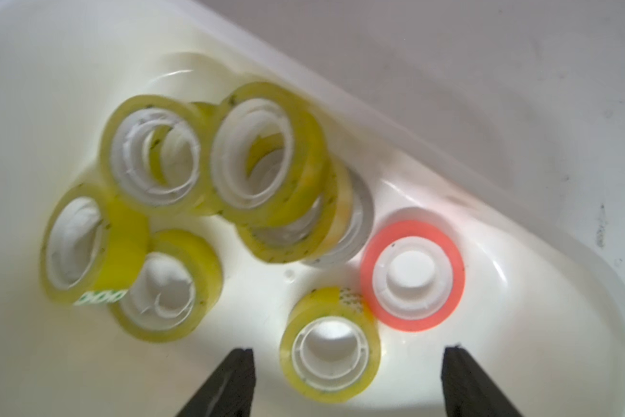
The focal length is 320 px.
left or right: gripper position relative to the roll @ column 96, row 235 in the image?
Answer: right
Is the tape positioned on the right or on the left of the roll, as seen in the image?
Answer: right
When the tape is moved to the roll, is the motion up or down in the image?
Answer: up
